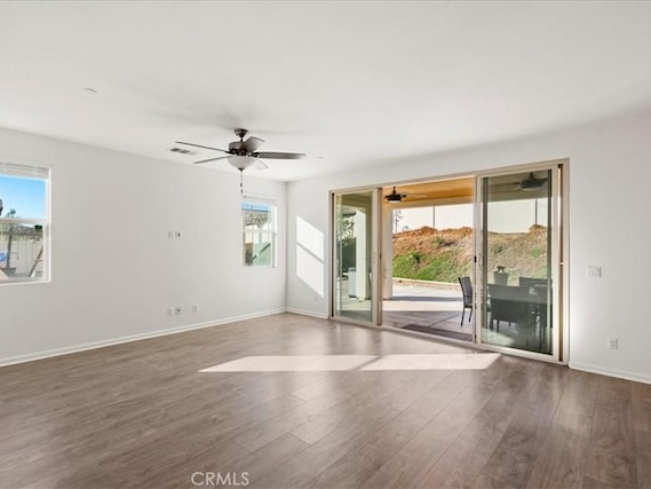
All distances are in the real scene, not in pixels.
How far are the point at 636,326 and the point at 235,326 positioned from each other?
5.15 metres

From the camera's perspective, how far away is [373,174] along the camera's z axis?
601cm

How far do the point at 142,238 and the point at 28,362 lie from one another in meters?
1.99

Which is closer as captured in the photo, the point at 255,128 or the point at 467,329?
the point at 255,128

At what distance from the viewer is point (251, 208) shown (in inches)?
264

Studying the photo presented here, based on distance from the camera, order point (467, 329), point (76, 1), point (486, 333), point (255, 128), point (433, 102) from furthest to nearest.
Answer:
1. point (467, 329)
2. point (486, 333)
3. point (255, 128)
4. point (433, 102)
5. point (76, 1)

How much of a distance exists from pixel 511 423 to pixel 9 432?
3.75 m

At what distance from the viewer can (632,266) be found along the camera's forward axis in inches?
150

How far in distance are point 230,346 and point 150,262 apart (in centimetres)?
177

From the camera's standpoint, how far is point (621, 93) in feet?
10.5

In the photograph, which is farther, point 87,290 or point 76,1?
point 87,290

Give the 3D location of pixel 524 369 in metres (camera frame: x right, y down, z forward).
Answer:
(2.19, 1.38, 4.08)

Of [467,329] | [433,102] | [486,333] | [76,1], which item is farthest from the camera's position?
[467,329]

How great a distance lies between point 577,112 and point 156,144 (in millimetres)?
4757

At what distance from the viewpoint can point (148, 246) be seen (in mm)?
5172

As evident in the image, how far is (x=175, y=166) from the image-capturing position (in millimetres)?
5498

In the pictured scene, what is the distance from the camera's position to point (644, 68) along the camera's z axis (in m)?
2.74

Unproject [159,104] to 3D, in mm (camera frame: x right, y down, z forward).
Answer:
(-1557, -1306, 3282)

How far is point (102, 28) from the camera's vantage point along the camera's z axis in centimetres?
212

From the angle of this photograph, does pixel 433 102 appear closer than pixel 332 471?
No

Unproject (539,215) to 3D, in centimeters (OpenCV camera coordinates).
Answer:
(256, -34, 443)

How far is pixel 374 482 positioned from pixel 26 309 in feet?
14.2

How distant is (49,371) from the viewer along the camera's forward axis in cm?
372
